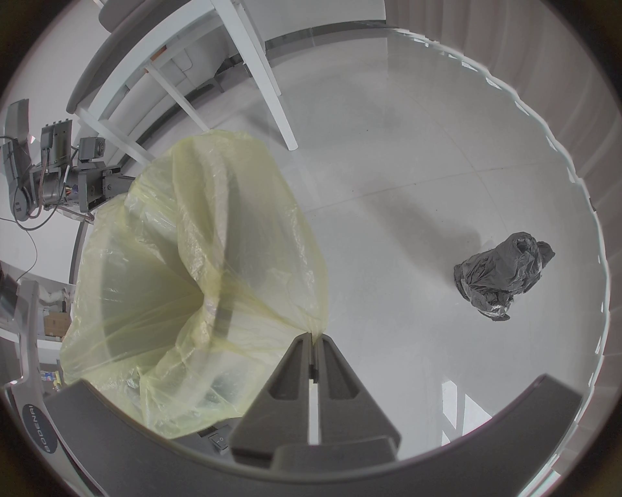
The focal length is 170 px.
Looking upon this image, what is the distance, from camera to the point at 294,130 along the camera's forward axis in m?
0.418

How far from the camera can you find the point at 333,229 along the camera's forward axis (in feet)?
1.022

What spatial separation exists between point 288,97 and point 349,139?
363 millimetres

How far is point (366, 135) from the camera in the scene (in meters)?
0.354

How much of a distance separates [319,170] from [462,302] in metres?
0.384

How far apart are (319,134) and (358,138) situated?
104 mm

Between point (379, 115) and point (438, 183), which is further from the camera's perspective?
point (379, 115)

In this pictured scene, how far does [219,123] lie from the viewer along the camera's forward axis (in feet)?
1.843

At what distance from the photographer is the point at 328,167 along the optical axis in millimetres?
353

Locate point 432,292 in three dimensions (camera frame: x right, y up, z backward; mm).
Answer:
(204, -72, -241)

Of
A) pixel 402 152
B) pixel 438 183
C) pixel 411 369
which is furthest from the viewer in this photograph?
pixel 402 152

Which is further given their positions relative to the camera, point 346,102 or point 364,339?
point 346,102

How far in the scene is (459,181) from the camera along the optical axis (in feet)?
0.886

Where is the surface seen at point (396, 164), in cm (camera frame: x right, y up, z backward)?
(18.4, 18.2, -31.5)

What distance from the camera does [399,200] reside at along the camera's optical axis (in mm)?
295

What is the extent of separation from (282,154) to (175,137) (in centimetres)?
87.3

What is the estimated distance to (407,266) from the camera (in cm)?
26.3

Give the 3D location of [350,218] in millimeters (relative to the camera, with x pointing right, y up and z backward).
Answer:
(74, 58, -309)

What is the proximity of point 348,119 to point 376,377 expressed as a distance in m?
0.589

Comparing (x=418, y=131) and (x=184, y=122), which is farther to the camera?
(x=184, y=122)

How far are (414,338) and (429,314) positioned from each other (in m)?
0.047

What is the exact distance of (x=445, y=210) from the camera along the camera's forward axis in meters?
0.266

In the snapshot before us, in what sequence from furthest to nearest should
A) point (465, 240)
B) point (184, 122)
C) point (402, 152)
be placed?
point (184, 122) → point (402, 152) → point (465, 240)
